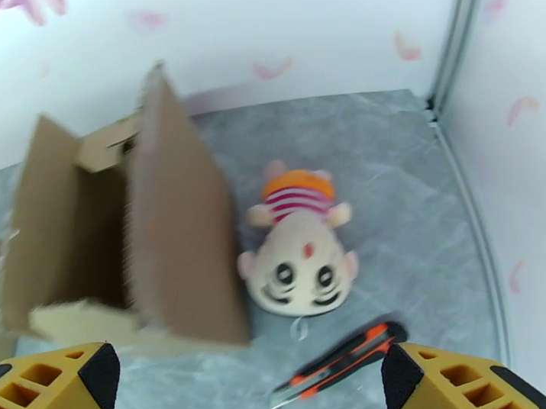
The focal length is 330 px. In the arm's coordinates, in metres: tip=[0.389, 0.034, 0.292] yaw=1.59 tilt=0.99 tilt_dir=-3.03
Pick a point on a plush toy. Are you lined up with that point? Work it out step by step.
Plush toy: at (301, 274)
Going straight down, the gripper lands at: (288, 366)
Error right in the image ~ 0.019 m
Error up in the image ~ 0.087 m
Image right, in the arm's axes = (cos(yaw), sin(yaw)) = (cos(1.59), sin(1.59)) = (-0.019, 1.000)
Image up, in the arm's axes = (-sin(yaw), cos(yaw)) = (-1.000, -0.019)
Move = error right * image right + error up * image up = 0.019 * (-0.019, 1.000) + 0.087 * (-1.000, -0.019) = (-0.087, 0.017) m
Target = tip + move = (0.389, 0.034) + (-0.087, 0.017) = (0.302, 0.051) m
Length of the move = sqrt((-0.087)**2 + 0.017**2) = 0.089 m
Lined up (within 0.02 m)? 0.089 >= 0.02, so no
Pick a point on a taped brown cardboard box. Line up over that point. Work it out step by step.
Taped brown cardboard box: at (118, 252)
Going straight down, the gripper lands at: (288, 366)
Error right in the image ~ -0.199 m
Error up in the image ~ 0.134 m
Image right, in the arm's axes = (cos(yaw), sin(yaw)) = (cos(1.59), sin(1.59)) = (-0.019, 1.000)
Image up, in the arm's axes = (-sin(yaw), cos(yaw)) = (-1.000, -0.019)
Move = error right * image right + error up * image up = -0.199 * (-0.019, 1.000) + 0.134 * (-1.000, -0.019) = (-0.130, -0.202) m
Target = tip + move = (0.389, 0.034) + (-0.130, -0.202) = (0.259, -0.168) m
Length of the move = sqrt((-0.130)**2 + (-0.202)**2) = 0.240 m
Already lined up (within 0.02 m)? 0.240 >= 0.02, so no
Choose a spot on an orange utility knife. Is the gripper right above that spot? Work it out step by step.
Orange utility knife: at (366, 346)
Going straight down, the gripper lands at: (288, 366)
Error right in the image ~ 0.090 m
Error up in the image ~ 0.014 m
Image right, in the arm's axes = (cos(yaw), sin(yaw)) = (cos(1.59), sin(1.59)) = (-0.019, 1.000)
Image up, in the arm's axes = (-sin(yaw), cos(yaw)) = (-1.000, -0.019)
Move = error right * image right + error up * image up = 0.090 * (-0.019, 1.000) + 0.014 * (-1.000, -0.019) = (-0.016, 0.090) m
Target = tip + move = (0.389, 0.034) + (-0.016, 0.090) = (0.373, 0.124) m
Length of the move = sqrt((-0.016)**2 + 0.090**2) = 0.091 m
Lined up (within 0.02 m)? 0.091 >= 0.02, so no
